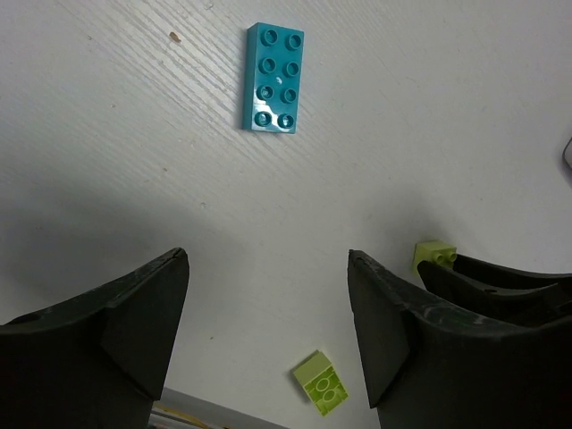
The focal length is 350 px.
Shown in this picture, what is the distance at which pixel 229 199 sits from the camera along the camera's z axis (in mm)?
248

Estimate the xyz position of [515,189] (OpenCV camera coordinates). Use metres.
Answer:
(0.252, -0.030, 0.371)

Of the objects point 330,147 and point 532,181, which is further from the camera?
point 532,181

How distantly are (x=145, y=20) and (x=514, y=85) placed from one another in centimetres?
32.9

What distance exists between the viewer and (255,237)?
0.26 m

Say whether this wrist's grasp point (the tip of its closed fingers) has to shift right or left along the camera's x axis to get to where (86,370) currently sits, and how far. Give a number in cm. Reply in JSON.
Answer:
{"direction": "left", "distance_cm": 3.5}

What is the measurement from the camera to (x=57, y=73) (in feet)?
0.62

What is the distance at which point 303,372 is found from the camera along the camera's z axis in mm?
305

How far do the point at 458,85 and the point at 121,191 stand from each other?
0.29 metres

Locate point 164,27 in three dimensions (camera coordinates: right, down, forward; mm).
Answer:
(-68, -112, 204)

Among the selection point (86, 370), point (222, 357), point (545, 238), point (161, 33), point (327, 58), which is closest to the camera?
point (86, 370)

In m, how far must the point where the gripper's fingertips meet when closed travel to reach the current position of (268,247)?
0.12

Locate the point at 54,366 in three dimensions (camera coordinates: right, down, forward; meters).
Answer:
(-0.040, 0.027, 0.062)

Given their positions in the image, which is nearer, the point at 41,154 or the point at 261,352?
the point at 41,154

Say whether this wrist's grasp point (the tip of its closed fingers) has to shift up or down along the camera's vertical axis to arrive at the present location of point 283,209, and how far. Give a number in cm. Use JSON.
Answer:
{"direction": "up", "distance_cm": 2.3}

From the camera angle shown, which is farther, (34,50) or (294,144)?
(294,144)

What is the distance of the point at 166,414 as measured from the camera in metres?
0.28

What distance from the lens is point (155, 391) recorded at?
0.370ft

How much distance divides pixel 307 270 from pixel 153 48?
7.59 inches

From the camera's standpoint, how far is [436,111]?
30.1cm

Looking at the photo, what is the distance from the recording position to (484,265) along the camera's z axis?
0.994ft

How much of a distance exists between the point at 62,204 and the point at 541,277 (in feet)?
1.11

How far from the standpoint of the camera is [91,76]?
0.20 meters

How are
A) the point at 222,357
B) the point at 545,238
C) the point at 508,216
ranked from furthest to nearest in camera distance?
1. the point at 545,238
2. the point at 508,216
3. the point at 222,357

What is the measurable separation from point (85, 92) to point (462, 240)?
1.155 ft

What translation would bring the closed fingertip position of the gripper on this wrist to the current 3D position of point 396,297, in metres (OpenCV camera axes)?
(0.036, 0.004, -0.058)

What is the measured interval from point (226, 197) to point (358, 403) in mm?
264
